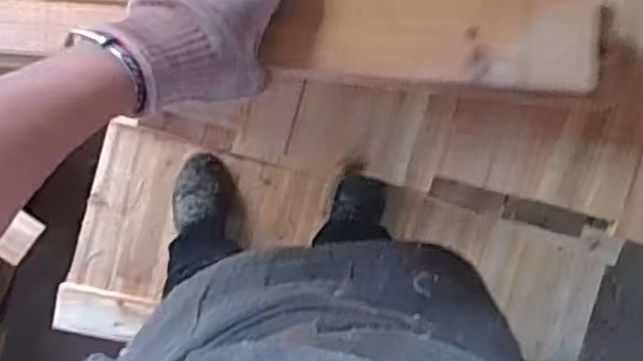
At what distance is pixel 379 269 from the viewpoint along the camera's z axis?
0.746 m

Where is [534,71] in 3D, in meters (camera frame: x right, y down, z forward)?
(0.155, -0.080, 0.508)

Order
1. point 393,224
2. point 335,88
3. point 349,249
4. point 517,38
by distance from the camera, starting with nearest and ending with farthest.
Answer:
point 517,38 → point 335,88 → point 349,249 → point 393,224

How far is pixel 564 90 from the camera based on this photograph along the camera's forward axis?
20.06 inches

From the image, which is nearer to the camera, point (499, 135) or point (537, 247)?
point (499, 135)

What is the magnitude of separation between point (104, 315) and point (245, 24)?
1046 mm

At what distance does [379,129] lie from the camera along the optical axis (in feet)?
1.908

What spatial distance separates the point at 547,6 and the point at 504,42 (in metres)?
0.042

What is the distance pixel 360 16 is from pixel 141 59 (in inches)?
6.30

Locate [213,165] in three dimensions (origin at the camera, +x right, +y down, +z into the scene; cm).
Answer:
(-20.0, -2.8, 134.6)

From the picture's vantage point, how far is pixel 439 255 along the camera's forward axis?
0.802 metres

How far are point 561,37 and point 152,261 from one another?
1.054 metres

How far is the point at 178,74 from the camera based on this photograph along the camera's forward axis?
0.461 m

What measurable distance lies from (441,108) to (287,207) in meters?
0.813

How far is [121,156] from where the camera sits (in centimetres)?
136.8

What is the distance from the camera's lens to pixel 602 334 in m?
1.859

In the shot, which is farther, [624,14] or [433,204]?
[433,204]

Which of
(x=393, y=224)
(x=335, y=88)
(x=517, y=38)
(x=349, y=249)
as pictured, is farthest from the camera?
(x=393, y=224)

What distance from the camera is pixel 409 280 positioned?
70.5 cm

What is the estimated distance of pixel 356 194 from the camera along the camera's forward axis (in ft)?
4.360

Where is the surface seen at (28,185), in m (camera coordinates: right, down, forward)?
(-0.159, 0.002, 0.402)

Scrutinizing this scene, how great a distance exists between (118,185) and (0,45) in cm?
87.2

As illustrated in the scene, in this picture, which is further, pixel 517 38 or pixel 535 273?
pixel 535 273
